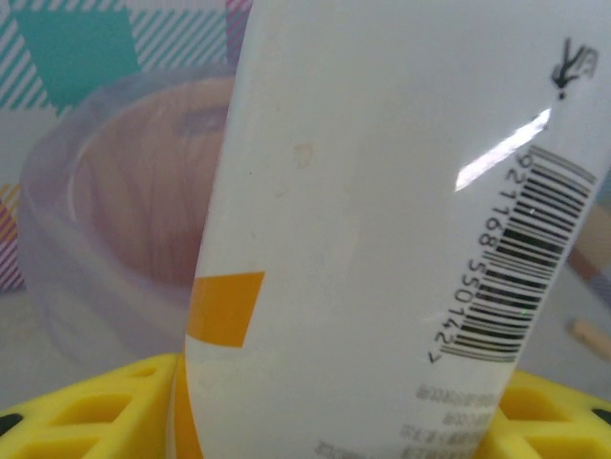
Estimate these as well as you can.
How far back from the lens is the bin at 68,267? -> 19.3 cm.
how far is it the bin at 68,267 to the point at 505,305 -> 20.5 cm.
Say the depth of the point at 271,289. -> 6.0 cm.
